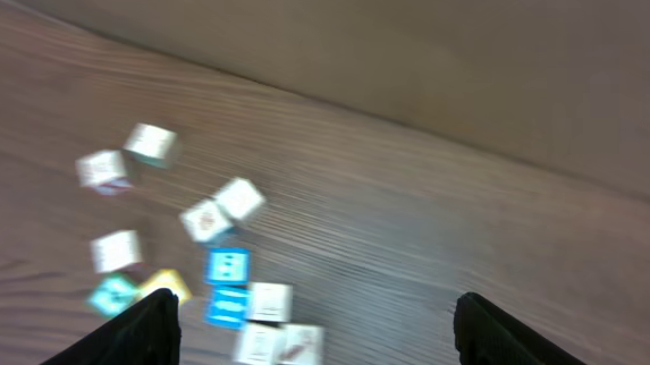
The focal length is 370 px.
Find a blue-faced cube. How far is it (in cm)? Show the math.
Position in the image: (229, 260)
Endpoints: (208, 266), (248, 266)
Apparent size = 248 − 208 = 40 px
Physical size ≈ 3.4 cm
Distance from the camera = focal length × physical size ÷ apparent size = 370 × 3.4 ÷ 40 = 31.4 cm
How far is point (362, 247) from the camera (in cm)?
34.7
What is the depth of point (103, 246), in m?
0.317
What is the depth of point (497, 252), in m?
0.347
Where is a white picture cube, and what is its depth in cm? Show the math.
Position in the image: (151, 144)
Endpoints: (146, 162), (157, 127)
Apparent size = √((157 − 146)² + (162 − 127)²) = 37 px
Physical size ≈ 3.5 cm
Distance from the camera = focal length × physical size ÷ apparent size = 370 × 3.5 ÷ 37 = 35.0 cm
